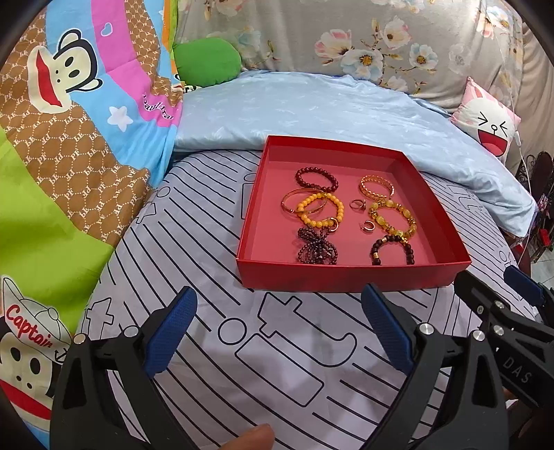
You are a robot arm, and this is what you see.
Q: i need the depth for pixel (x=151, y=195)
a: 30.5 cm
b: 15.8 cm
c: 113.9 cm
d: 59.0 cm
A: a
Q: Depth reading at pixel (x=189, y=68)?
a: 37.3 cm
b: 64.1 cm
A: b
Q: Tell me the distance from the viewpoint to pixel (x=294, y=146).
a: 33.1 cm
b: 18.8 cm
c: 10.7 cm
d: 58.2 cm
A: a
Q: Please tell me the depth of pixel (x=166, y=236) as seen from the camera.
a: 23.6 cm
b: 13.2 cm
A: a
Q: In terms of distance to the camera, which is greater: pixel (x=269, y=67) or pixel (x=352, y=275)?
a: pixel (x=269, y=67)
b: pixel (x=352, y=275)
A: a
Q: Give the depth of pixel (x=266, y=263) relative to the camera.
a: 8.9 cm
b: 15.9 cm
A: b
